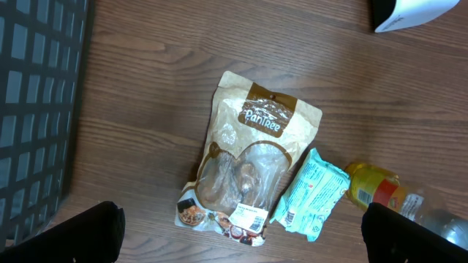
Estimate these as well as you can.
From the camera's perspective, if the gripper moves sideways to knock the white barcode scanner aside, is the gripper side farthest from the white barcode scanner its left or right?
Answer:
left
If objects are stored in an array ordered by image column, with index 0 at the left, which gets index 0: the teal packet @ 319,186 or the white barcode scanner?
Answer:
the teal packet
Where would you grab the teal packet @ 319,186, its right or left side, to pull it out toward the nearest side edge of the image?
Answer:
right
